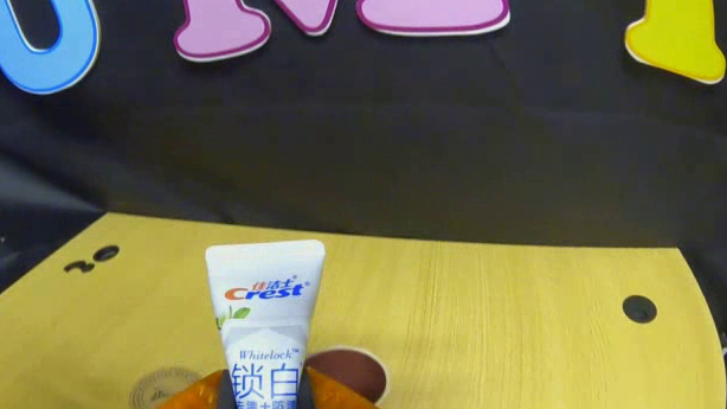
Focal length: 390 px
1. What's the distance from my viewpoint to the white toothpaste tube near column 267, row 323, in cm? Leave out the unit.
12.8
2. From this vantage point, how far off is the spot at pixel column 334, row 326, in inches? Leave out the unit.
16.4
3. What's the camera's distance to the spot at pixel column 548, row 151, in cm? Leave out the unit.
41.5
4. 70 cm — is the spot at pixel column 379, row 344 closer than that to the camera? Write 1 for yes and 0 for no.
1
